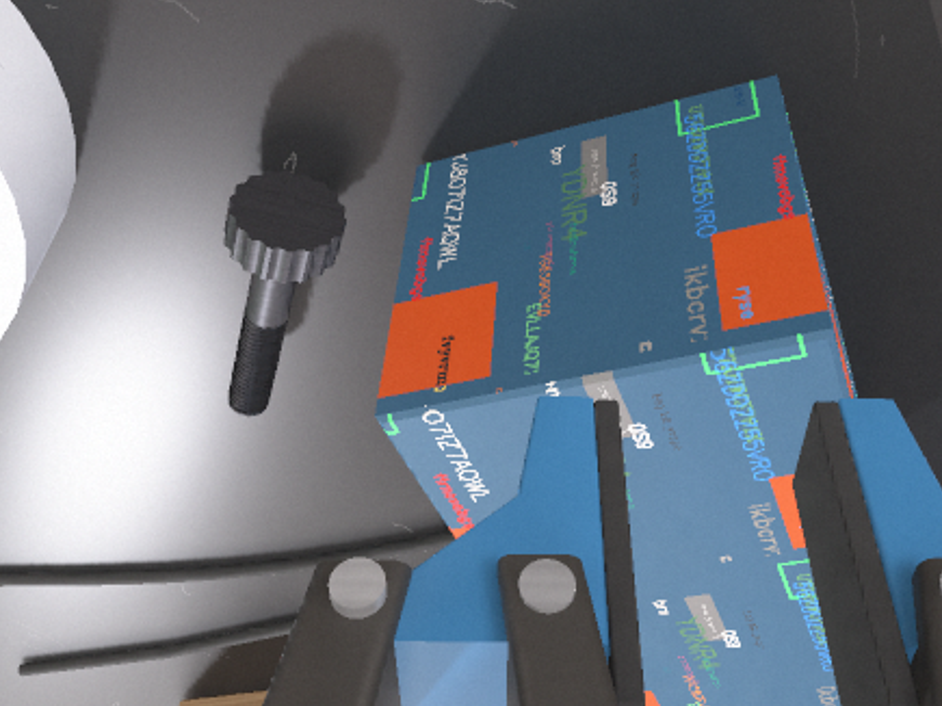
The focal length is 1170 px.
How far must I translate sideways so my jaws align with the bolt at (280, 250)? Reply in plain English.
Answer: About 55 millimeters to the left.
Which is nearer the gripper: the box at (655, 321), or the surface at (213, 704)? Reply in plain English.
Answer: The box at (655, 321) — that one's closer.
Guess how far the bolt at (280, 250) is from the lens. Reply in plain English.
Answer: The camera is 184 millimeters from the bolt at (280, 250).
